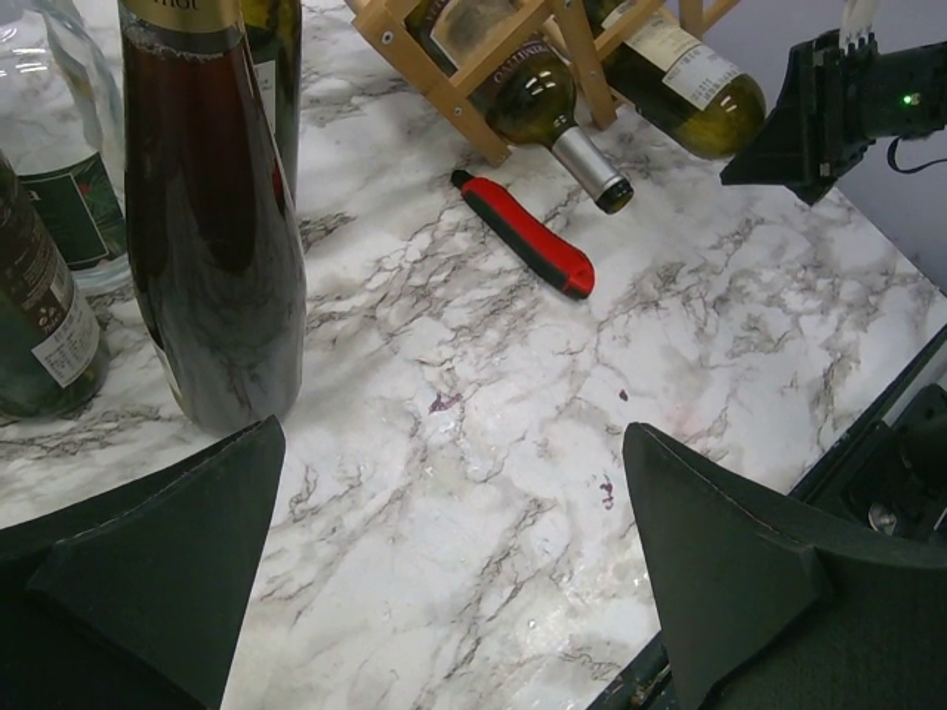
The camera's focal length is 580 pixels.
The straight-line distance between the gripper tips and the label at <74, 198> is 27.8 cm.
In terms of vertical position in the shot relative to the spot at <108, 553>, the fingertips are further up.
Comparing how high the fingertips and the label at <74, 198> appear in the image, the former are lower.
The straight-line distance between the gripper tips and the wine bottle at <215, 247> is 12.7 cm.
